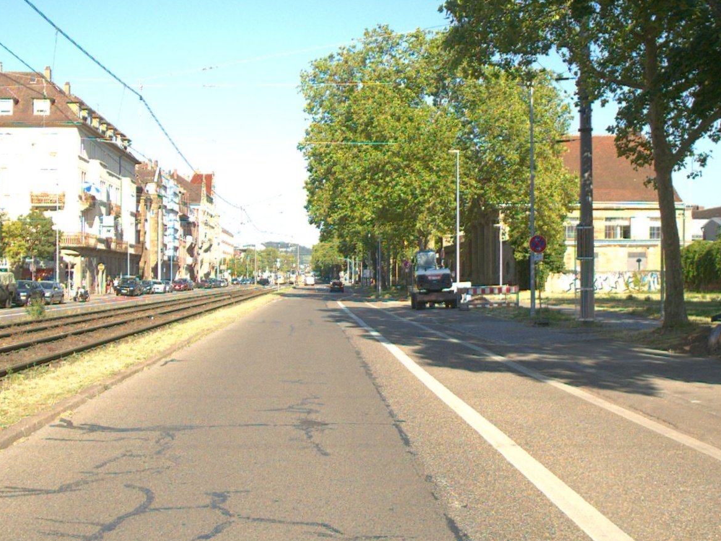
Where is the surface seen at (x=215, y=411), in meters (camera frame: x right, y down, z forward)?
(-1.67, 1.54, 11.46)

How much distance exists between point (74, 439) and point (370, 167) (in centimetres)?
5215

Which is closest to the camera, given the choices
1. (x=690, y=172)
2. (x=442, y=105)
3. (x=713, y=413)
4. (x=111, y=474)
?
(x=111, y=474)

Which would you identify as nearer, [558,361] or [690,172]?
[558,361]

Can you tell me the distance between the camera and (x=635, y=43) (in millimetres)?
26360

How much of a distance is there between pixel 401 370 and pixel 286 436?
297 inches

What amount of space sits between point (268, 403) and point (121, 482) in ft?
16.0

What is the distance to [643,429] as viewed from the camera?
11046mm

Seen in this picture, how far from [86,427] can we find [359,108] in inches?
2218

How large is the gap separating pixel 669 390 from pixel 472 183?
50.7 meters

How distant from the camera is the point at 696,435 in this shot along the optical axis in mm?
10654

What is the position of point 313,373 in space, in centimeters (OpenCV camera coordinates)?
(-78, 160, 1638)

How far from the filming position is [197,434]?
32.2 ft

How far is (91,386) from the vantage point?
42.7 feet

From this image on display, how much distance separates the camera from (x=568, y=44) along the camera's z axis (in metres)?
24.8

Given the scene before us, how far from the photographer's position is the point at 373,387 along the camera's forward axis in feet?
47.3

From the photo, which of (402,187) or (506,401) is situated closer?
(506,401)

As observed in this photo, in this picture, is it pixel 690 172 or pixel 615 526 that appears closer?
pixel 615 526

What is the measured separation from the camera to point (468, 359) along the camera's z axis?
20.0 metres

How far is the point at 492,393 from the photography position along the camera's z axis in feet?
45.8

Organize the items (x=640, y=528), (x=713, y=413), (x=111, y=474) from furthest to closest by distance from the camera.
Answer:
1. (x=713, y=413)
2. (x=111, y=474)
3. (x=640, y=528)

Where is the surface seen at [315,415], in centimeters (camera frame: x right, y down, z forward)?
(-51, 156, 1126)

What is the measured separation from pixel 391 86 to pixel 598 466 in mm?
61463
